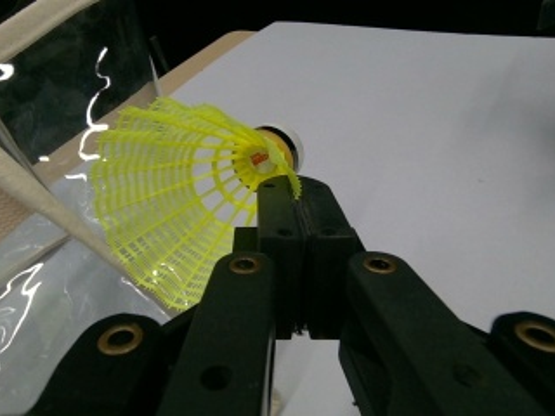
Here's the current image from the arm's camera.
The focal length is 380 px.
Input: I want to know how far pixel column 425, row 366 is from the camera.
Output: It's roughly 5.0 centimetres from the lens.
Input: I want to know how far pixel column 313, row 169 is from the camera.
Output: It's roughly 34.8 centimetres from the lens.
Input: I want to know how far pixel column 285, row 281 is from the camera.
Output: It's roughly 8.3 centimetres from the lens.
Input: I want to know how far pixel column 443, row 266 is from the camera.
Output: It's roughly 25.9 centimetres from the lens.
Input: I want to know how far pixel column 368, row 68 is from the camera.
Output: It's roughly 47.6 centimetres from the lens.
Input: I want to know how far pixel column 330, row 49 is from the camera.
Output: It's roughly 52.9 centimetres from the lens.
